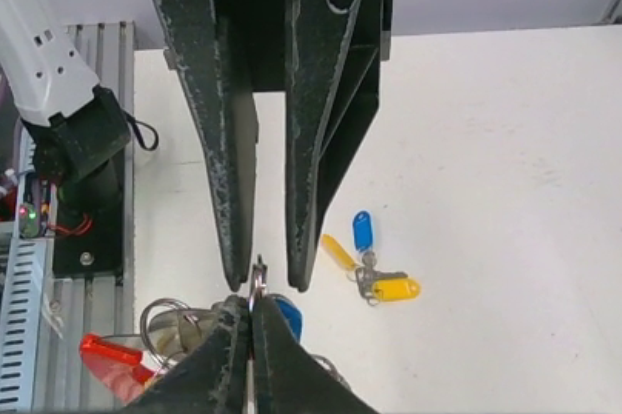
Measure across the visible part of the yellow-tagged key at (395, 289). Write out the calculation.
Real size: about 4.7 cm
Endpoints: (373, 291), (419, 287)
Size in the image = sqrt((419 - 373)^2 + (291 - 287)^2) = 46 px
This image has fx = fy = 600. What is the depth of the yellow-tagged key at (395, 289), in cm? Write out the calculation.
Distance from the camera = focal length * real size / size in the image = 600 * 4.7 / 46 = 61.3 cm
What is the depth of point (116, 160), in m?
0.674
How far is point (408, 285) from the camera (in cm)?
59.1
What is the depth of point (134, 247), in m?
0.618
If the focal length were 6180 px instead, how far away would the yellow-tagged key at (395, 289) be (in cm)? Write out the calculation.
Distance from the camera = focal length * real size / size in the image = 6180 * 4.7 / 46 = 631.4 cm
